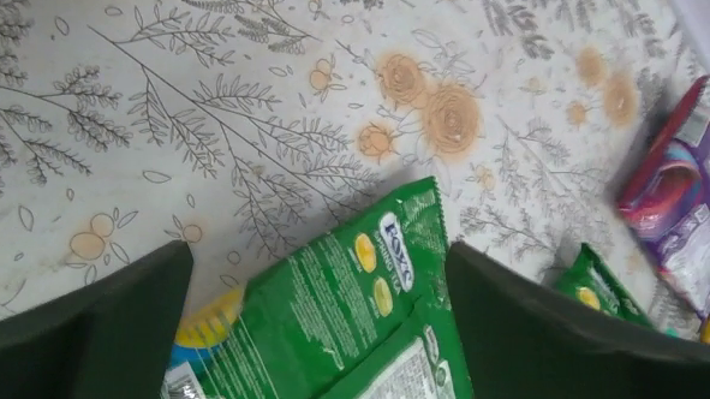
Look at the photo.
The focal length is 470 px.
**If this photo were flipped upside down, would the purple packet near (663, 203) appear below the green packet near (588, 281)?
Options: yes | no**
yes

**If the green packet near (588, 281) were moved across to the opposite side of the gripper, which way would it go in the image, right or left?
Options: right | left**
left

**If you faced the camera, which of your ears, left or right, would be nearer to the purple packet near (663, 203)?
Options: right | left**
left

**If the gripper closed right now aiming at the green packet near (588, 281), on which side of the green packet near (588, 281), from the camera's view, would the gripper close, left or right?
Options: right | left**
left

